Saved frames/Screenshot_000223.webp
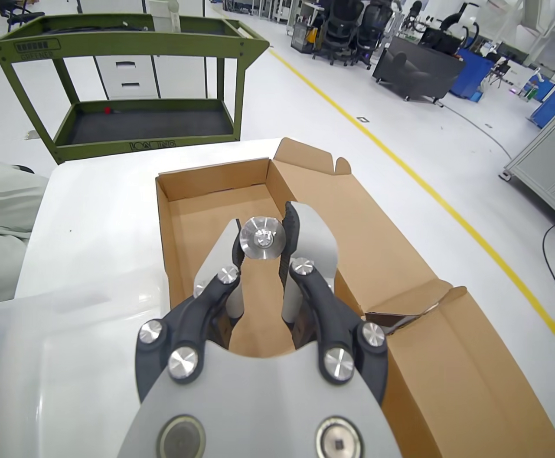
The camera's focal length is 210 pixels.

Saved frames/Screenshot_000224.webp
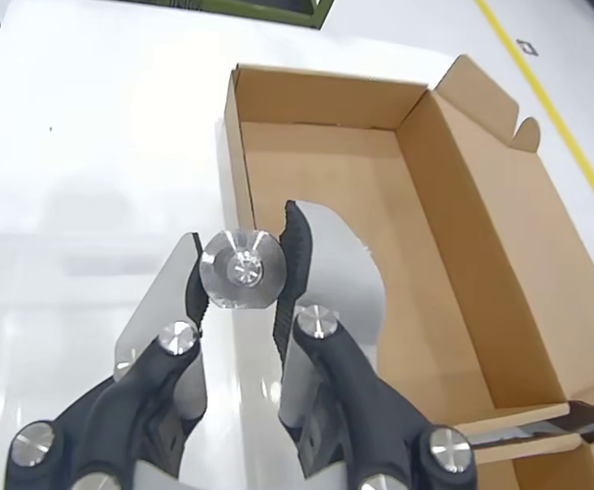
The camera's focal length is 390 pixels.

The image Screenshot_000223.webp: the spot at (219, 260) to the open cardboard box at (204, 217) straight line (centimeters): 31.2
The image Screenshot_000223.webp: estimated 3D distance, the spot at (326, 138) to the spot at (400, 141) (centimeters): 84.1
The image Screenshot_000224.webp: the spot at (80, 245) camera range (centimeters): 21.2
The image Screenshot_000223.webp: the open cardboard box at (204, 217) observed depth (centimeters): 39.1
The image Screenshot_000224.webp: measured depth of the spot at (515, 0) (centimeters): 243.1
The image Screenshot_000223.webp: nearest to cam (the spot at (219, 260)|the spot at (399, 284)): spot at (219, 260)
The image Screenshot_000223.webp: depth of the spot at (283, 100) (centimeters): 217.3
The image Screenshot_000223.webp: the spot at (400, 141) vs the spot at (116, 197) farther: spot at (400, 141)
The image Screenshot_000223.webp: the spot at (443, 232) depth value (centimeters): 132.3
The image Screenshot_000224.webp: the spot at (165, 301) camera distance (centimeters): 9.8
